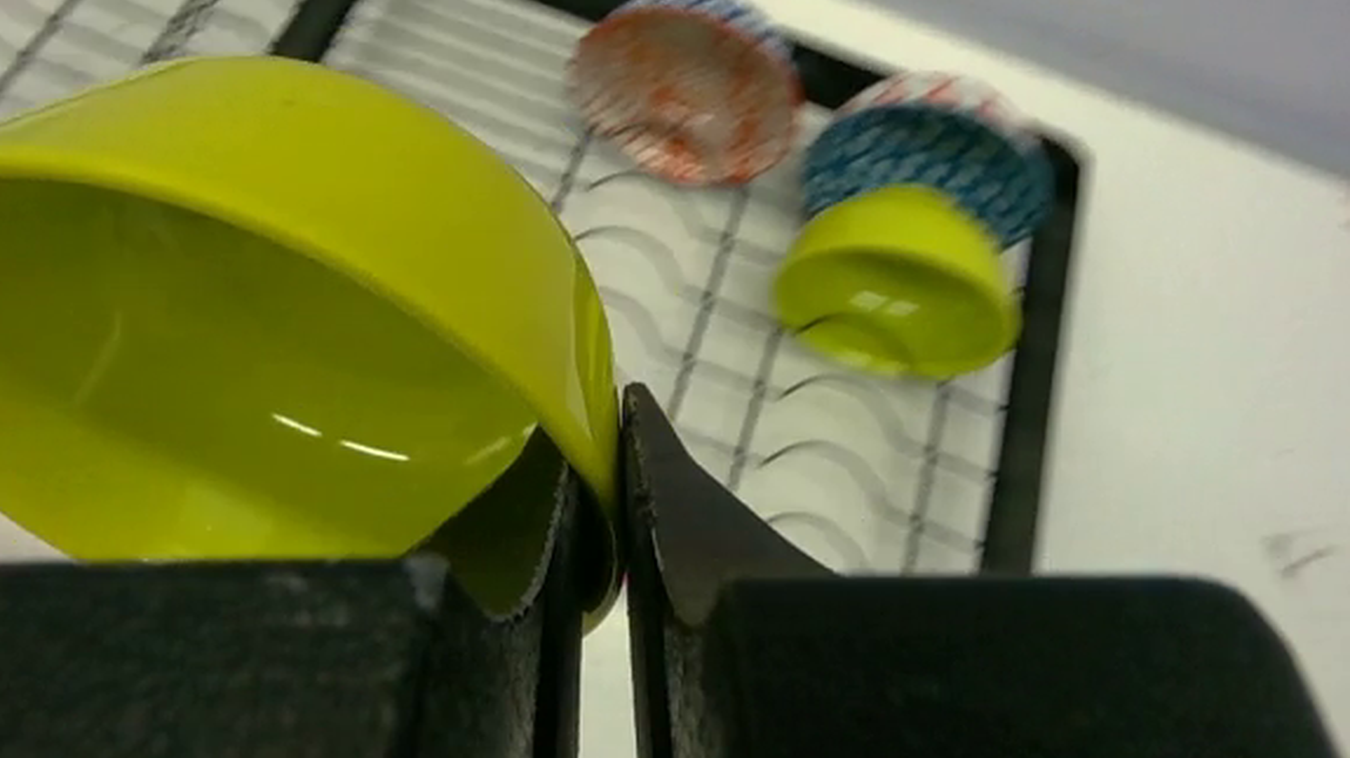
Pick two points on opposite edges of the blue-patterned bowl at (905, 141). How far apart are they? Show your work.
Real size ≈ 11.3 cm
Edge pixels: (808, 150), (1052, 186)
Size in pixels = sqrt((1052 - 808)^2 + (186 - 150)^2) = 247 px
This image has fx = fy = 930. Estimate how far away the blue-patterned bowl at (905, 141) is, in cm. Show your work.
Distance = focal length * real size / size in pixels = 930 * 11.3 / 247 = 42.5 cm
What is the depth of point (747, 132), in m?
0.475
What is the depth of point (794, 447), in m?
0.447
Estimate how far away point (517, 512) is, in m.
0.092
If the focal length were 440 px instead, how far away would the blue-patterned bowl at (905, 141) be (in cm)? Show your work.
Distance = focal length * real size / size in pixels = 440 * 11.3 / 247 = 20.1 cm
